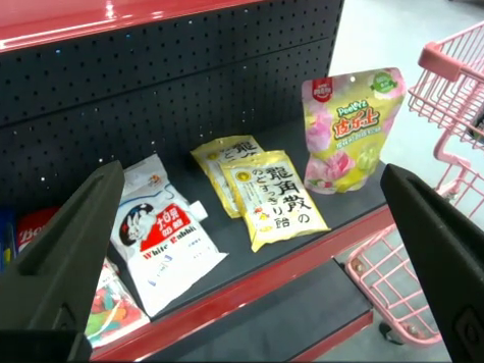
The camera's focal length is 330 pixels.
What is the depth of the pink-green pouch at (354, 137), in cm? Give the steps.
True size ≈ 20.0 cm
Opposite edges: (353, 72), (356, 189)
Size in pixels = √((356 - 353)² + (189 - 72)²) = 117 px
Distance = focal length × true size / size in pixels = 330 × 20.0 / 117 = 56.4 cm
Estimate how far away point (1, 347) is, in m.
0.06
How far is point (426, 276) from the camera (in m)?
0.10
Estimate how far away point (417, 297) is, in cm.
95.9
